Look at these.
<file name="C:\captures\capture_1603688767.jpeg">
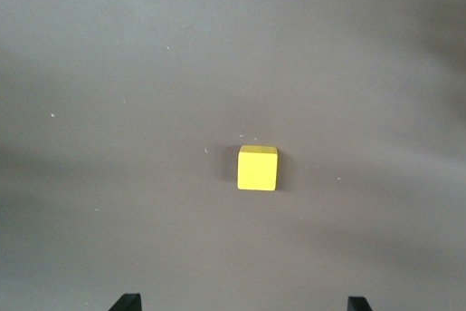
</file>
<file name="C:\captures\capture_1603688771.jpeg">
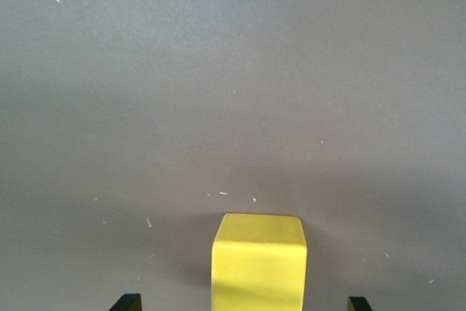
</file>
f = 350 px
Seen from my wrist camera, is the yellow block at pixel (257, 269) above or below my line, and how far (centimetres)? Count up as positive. 0.9
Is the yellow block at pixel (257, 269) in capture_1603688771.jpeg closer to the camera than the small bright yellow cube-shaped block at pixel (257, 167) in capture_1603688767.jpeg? Yes.
